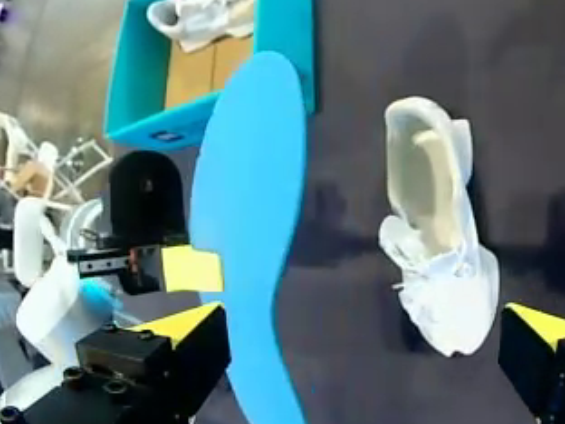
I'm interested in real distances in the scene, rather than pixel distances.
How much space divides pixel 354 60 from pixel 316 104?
0.08m

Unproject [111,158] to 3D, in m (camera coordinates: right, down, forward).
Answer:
(-1.181, -0.326, 2.401)

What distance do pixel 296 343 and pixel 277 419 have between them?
1.109 ft

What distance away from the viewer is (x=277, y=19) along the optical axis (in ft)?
1.52

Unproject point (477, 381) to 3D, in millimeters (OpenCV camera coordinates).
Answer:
(227, 219, 395)

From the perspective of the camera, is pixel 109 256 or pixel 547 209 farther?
pixel 547 209

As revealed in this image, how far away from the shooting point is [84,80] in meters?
2.81

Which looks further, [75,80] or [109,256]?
[75,80]

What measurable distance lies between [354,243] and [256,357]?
0.31m

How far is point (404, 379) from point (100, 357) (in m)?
0.47

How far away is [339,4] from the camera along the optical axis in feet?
1.71

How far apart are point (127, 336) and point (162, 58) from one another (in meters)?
0.78

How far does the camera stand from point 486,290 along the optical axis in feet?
1.16

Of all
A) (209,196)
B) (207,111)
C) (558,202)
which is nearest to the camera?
(209,196)

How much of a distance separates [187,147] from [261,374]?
0.56 meters

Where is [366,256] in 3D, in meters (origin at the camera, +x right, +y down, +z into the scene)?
(0.109, 0.059, 0.488)

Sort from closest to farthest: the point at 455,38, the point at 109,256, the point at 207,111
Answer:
the point at 109,256 → the point at 455,38 → the point at 207,111

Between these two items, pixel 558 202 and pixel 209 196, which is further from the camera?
pixel 558 202

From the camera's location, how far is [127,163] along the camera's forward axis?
0.28 metres

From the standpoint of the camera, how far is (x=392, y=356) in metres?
0.46

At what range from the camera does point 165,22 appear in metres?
0.62

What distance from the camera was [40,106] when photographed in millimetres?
3506

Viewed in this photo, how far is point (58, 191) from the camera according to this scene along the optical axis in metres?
2.24
